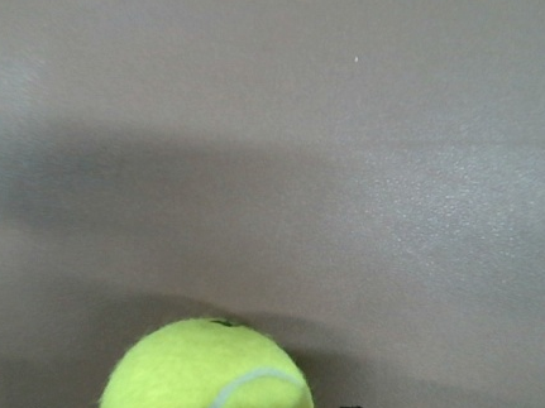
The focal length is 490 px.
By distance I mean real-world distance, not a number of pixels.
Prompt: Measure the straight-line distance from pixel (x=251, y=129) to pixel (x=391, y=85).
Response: 50 millimeters.

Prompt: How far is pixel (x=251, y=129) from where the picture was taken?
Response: 175 millimeters.

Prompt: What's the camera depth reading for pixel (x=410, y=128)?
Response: 175 millimeters.

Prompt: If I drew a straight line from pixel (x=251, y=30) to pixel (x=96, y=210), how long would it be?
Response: 84 millimeters.

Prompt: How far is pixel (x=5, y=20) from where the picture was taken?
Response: 174 millimeters.

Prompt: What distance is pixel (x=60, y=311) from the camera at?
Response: 176 millimeters.

